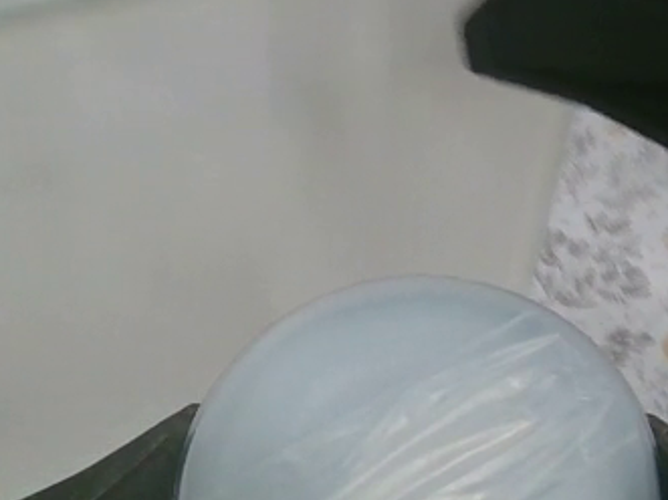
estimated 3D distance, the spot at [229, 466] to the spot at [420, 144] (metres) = 0.221
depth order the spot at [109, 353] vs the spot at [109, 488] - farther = spot at [109, 353]
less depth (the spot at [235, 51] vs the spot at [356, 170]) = spot at [235, 51]
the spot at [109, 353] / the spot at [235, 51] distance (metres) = 0.146
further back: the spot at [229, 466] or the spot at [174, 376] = spot at [174, 376]
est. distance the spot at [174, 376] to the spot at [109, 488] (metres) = 0.266
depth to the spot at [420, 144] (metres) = 0.320
